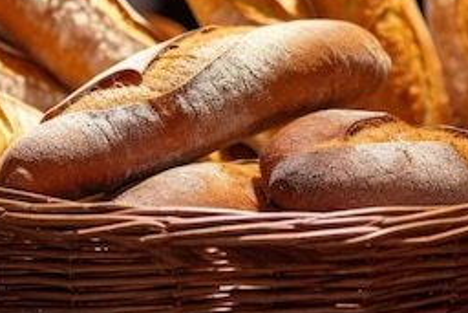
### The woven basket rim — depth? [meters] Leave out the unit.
1.58

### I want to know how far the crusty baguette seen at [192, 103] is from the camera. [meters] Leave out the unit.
1.66

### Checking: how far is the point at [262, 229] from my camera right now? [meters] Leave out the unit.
1.57

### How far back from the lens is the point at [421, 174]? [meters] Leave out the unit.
1.64

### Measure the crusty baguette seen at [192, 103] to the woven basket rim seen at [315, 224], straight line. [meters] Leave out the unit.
0.14

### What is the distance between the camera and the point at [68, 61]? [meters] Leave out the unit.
1.85

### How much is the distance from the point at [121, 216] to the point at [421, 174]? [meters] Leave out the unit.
0.20

